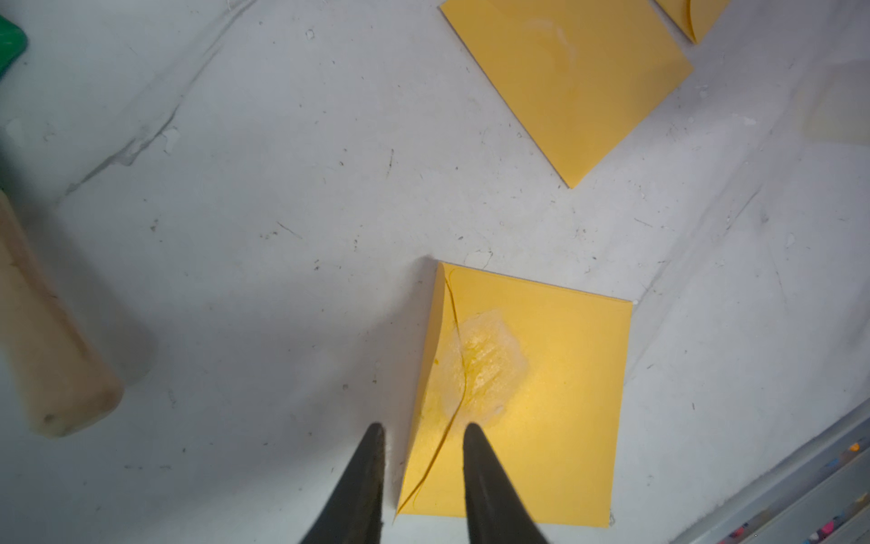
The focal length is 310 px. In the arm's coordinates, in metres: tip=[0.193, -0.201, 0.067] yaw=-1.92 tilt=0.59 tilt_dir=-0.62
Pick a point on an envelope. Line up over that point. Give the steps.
Envelope: at (533, 390)
Spot straight below the gripper: (409, 393)
Error right in the picture ≈ 0.061 m
Error up in the picture ≈ -0.002 m
Picture right, in the arm's axes = (cos(yaw), sin(yaw)) = (cos(-1.92), sin(-1.92)) = (-0.342, -0.940)
Picture up, in the arm's axes = (-sin(yaw), cos(yaw)) = (0.940, -0.342)
Move = error right · picture right + error up · picture up = 0.061 · (-0.342, -0.940) + (-0.002) · (0.940, -0.342) = (-0.023, -0.057) m
Target = tip + move = (0.193, -0.201) + (-0.023, -0.057) = (0.170, -0.258) m
Length of the move = √((-0.023)² + (-0.057)²) = 0.061 m
Lined up to begin with (within 0.02 m)? 0.061 ≥ 0.02, so no
